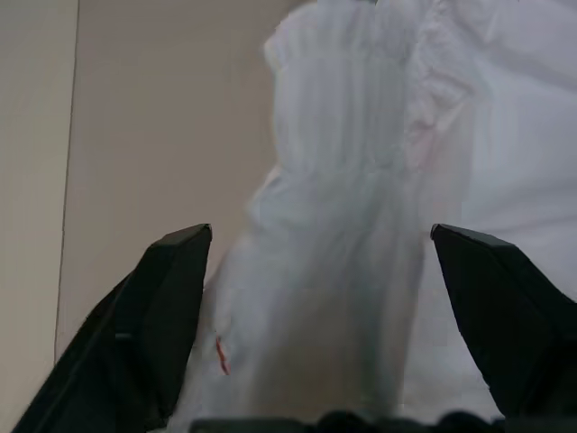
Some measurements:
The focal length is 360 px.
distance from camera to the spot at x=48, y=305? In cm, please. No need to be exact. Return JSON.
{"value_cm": 25}
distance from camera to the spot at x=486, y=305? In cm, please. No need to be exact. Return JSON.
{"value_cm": 8}
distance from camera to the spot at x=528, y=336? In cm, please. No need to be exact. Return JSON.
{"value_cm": 7}
